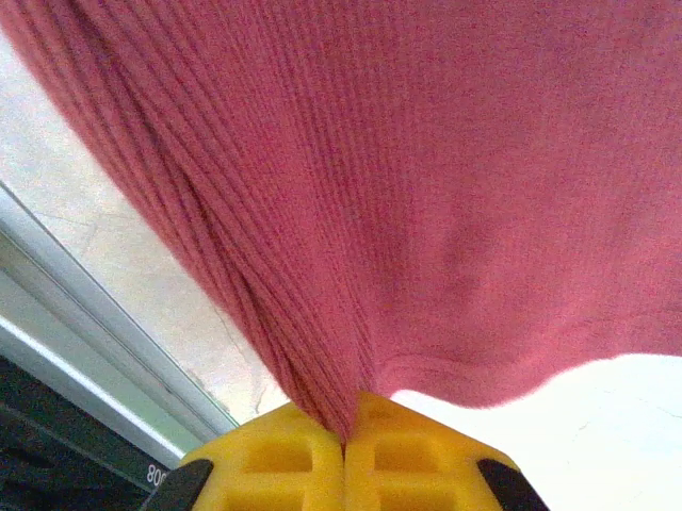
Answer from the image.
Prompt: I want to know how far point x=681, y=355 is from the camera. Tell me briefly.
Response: About 12.2 centimetres from the camera.

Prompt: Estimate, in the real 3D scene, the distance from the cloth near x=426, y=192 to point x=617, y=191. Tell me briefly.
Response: Close to 4.1 centimetres.

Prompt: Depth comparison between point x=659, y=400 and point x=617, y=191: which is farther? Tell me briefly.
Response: Point x=659, y=400 is deeper.

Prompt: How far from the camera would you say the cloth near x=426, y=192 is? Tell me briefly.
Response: It's roughly 8.1 centimetres from the lens.

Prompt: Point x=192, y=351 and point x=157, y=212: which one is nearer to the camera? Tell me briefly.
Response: Point x=157, y=212 is the nearer one.

